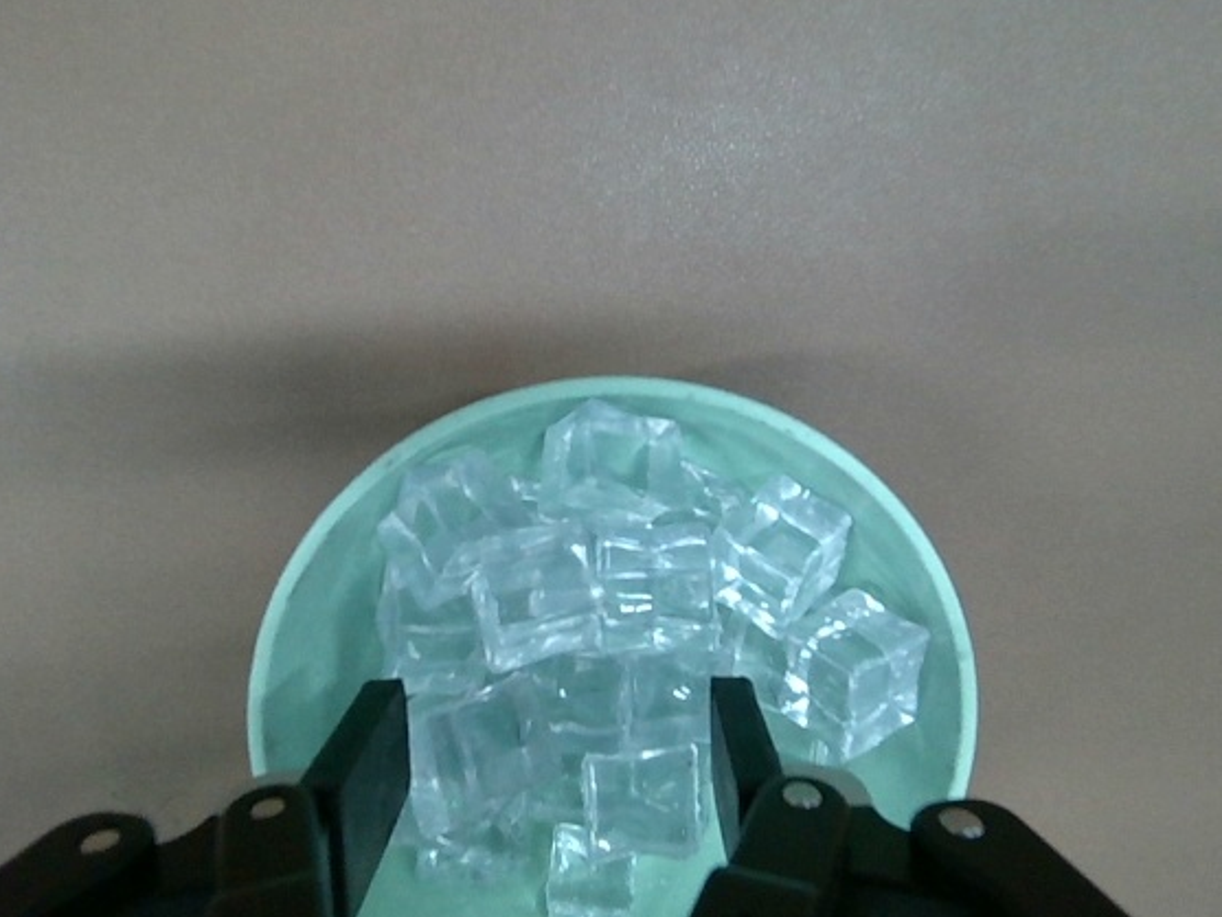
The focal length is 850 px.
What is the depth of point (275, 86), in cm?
18.7
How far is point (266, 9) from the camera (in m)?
0.184
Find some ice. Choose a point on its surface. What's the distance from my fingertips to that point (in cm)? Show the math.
Where the fingertips would meet: pixel (556, 718), depth ≈ 16.4 cm
Ice: pixel (779, 547), depth ≈ 16.9 cm
Ahead = object depth − fingertip depth = 16.9 − 16.4 = 0.5 cm
Right of the fingertips ≈ 4.4 cm
Down from the fingertips ≈ -3.2 cm
Straight-line distance = √(ahead² + right² + down²) = √(0.5² + 4.4² + (-3.2)²) = 5.5 cm
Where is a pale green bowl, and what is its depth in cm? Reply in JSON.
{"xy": [317, 641], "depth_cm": 16.4}
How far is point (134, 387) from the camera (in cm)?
19.7
